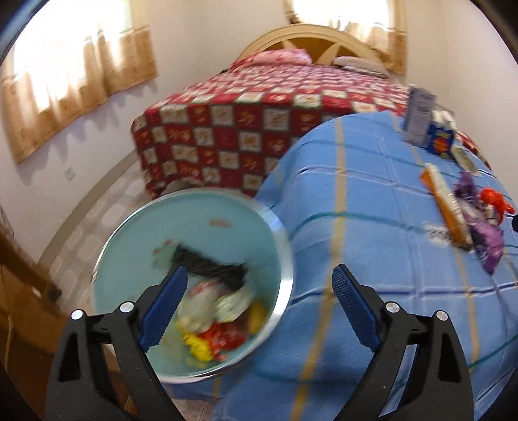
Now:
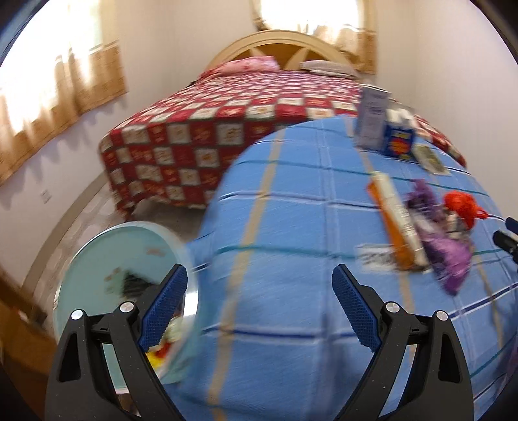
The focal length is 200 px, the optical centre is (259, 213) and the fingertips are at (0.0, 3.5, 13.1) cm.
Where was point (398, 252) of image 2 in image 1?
[451, 231]
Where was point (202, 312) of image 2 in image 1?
[296, 278]
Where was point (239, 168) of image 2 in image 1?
[310, 146]
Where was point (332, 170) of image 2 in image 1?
[390, 158]
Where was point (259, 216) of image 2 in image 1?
[343, 189]
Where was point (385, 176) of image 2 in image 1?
[435, 168]
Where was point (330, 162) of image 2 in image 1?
[387, 151]
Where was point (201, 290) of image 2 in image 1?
[294, 256]
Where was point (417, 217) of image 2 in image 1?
[464, 204]
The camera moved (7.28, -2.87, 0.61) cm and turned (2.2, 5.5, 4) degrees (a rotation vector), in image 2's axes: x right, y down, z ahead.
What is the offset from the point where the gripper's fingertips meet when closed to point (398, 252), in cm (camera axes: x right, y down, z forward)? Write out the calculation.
Match in image 1: (451, 231)
Lens distortion: too large to triangulate
Estimated depth ≈ 16.9 cm
Right of the camera ≈ 14.5 cm
Down from the camera ≈ 4.1 cm
From the fingertips = (right, down, depth) − fingertips = (14.5, 4.1, 16.9) − (0.0, 3.5, 13.1) = (14.5, 0.6, 3.8) cm
Between the fingers? no
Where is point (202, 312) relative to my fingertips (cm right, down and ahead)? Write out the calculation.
Match in image 1: (296, 278)
Lens distortion: too large to triangulate
Estimated depth ≈ 16.8 cm
Right of the camera ≈ -5.4 cm
Down from the camera ≈ 9.4 cm
From the fingertips = (right, down, depth) − fingertips = (-5.4, 9.4, 16.8) − (0.0, 3.5, 13.1) = (-5.4, 5.9, 3.7) cm
Between the fingers? no
